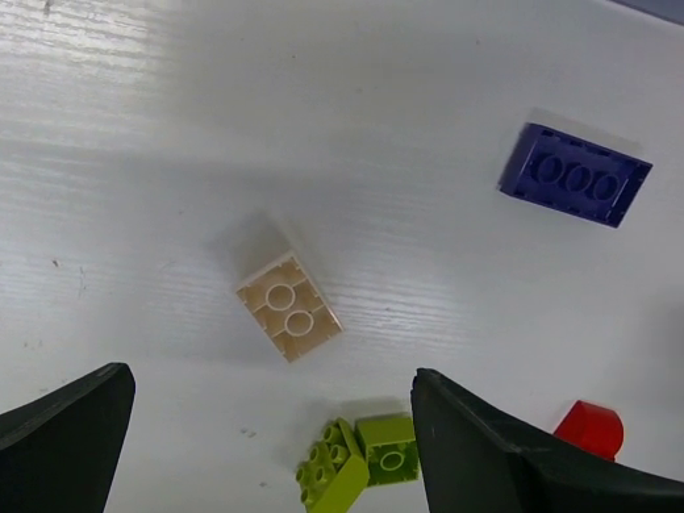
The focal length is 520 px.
Input: Tapping the lime green lego near 332,479 on its left side as the camera sees it: will that move the lime green lego near 332,479 away from the dark blue lego near 559,171?
A. no B. yes
Output: A
Input: Suppose the beige lego near 282,296 leans over sideways onto the dark blue lego near 559,171. Which side of the beige lego near 282,296 should be propped, left or right, camera's view?
A. right B. left
Output: A
